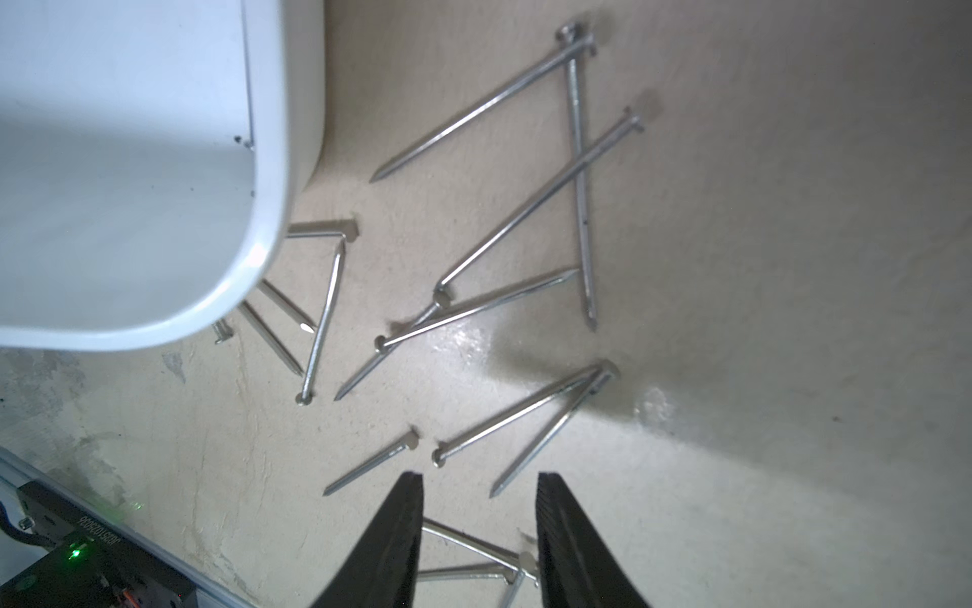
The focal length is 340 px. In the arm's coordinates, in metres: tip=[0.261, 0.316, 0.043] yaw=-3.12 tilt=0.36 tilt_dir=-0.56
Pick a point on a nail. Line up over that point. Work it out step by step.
Nail: pixel (552, 62)
Going straight down, the gripper lands at: (509, 422)
Offset right in the picture: about 0.010 m
Offset up in the picture: about 0.107 m
Picture right, in the arm's axes = (cos(yaw), sin(yaw)) = (cos(-3.12), sin(-3.12)) = (-1.000, -0.022)
Picture up, in the arm's axes = (-sin(yaw), cos(yaw)) = (0.022, -1.000)
Move = offset right * picture right + offset up * picture up = 0.010 * (-1.000, -0.022) + 0.107 * (0.022, -1.000) = (-0.008, -0.107) m
Goal = tip + move = (0.261, 0.316) + (-0.008, -0.107) = (0.253, 0.209) m
Distance to move = sqrt((-0.008)^2 + (-0.107)^2) = 0.107 m
Lined up before the move (within 0.02 m)? 0.107 >= 0.02, so no
